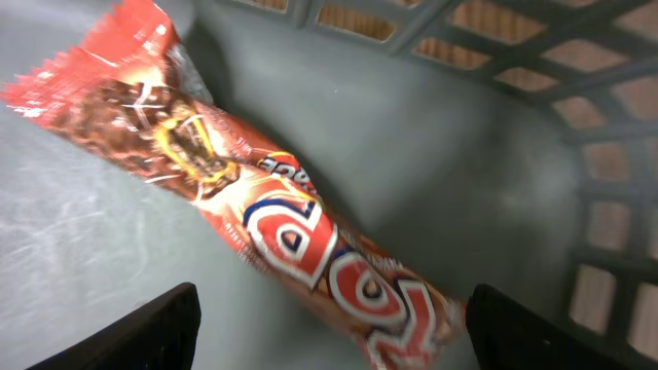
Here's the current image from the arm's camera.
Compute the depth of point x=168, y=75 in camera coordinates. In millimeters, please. roughly 99 millimeters
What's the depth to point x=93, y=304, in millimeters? roughly 121 millimeters
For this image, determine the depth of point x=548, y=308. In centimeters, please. roughly 15.9 centimeters
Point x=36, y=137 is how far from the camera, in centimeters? roughly 11.5 centimeters
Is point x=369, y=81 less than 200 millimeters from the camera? yes
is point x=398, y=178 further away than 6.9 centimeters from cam yes
